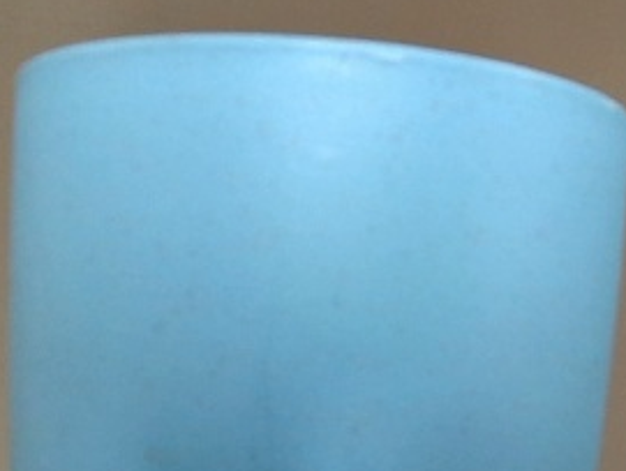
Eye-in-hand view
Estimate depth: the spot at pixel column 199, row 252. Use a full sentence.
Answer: The range from the camera to the spot at pixel column 199, row 252 is 8.7 centimeters.
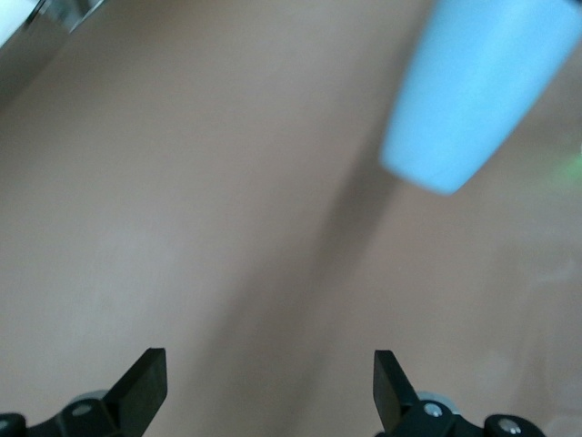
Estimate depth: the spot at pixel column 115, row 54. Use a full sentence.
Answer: The range from the camera to the spot at pixel column 115, row 54 is 53.5 centimeters.
